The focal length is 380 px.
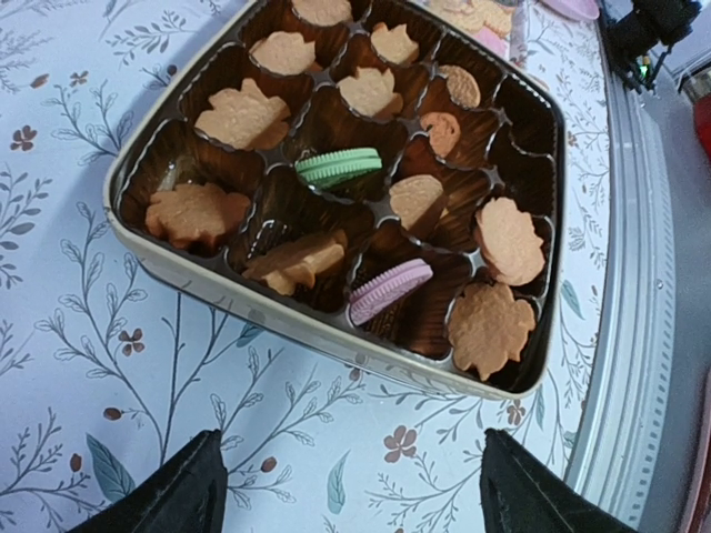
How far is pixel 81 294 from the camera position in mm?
137

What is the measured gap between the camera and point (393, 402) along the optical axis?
174 millimetres

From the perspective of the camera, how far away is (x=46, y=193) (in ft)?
0.455

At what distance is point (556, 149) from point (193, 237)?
0.622 feet

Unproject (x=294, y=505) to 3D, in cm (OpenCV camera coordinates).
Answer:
(-2.6, 11.1, 14.6)

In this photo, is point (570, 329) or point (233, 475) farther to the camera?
point (570, 329)

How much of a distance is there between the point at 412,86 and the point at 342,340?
0.125 m

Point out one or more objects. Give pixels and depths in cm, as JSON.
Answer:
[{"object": "gold tin", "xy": [334, 339], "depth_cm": 12.3}]

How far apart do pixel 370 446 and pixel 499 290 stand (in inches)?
3.68

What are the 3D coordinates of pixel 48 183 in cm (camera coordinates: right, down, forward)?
(-14.7, -3.7, 14.0)

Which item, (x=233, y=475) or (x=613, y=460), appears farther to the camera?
(x=613, y=460)

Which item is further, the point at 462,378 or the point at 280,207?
the point at 280,207

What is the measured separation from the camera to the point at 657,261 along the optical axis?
29.7 centimetres

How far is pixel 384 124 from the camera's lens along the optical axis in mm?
151

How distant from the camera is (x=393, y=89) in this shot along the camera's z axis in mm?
173

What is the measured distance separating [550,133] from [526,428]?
176 millimetres

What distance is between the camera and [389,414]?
0.563 feet

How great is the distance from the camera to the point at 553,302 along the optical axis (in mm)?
151
